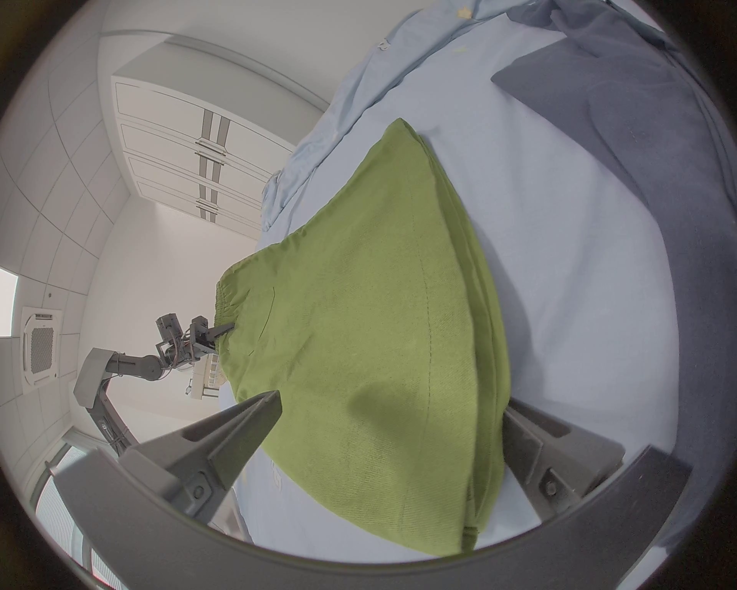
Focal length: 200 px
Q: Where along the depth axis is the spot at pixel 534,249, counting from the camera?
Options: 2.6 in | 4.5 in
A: 2.6 in
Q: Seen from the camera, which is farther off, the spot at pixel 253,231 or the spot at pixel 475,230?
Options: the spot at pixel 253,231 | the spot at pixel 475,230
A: the spot at pixel 253,231
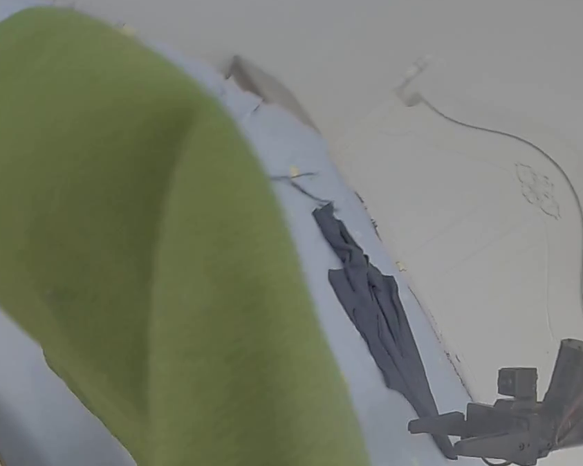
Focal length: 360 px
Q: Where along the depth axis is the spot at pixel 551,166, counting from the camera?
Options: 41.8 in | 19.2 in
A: 41.8 in
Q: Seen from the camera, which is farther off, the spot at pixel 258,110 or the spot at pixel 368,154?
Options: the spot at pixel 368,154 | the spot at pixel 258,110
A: the spot at pixel 368,154
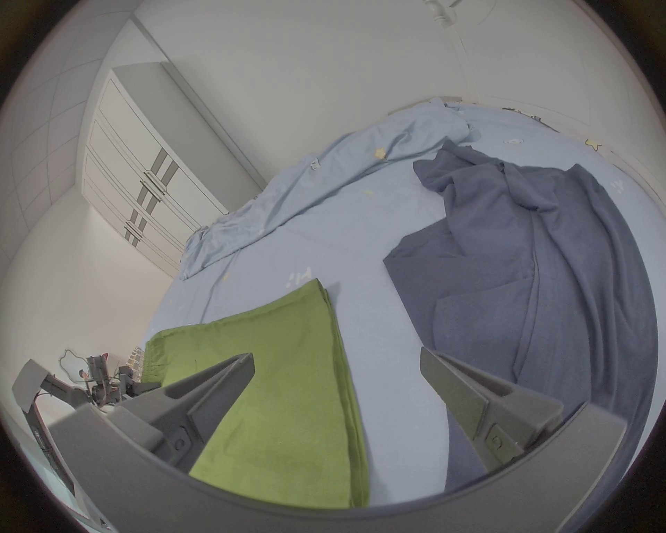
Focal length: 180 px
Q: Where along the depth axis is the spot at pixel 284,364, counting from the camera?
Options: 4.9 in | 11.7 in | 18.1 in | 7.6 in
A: 7.6 in
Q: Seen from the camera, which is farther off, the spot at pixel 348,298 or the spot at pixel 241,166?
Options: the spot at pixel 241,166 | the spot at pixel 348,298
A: the spot at pixel 241,166
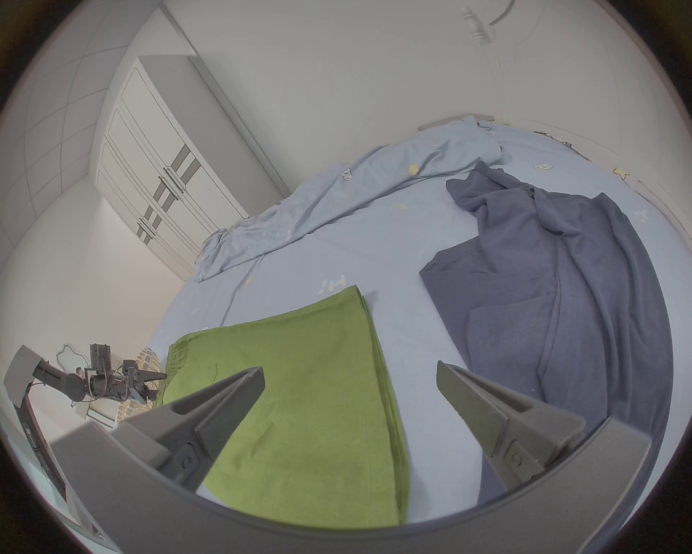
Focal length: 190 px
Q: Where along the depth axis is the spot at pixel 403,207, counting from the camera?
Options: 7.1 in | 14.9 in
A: 14.9 in
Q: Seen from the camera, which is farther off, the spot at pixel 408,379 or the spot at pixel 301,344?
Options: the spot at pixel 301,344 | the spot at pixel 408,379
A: the spot at pixel 301,344
